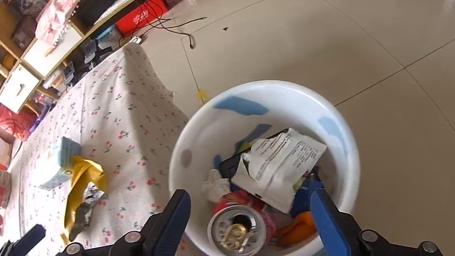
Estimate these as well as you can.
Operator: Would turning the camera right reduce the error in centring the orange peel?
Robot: Yes
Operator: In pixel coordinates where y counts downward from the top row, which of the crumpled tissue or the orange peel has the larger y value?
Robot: The orange peel
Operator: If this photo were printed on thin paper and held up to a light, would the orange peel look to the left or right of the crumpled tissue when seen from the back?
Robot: Left
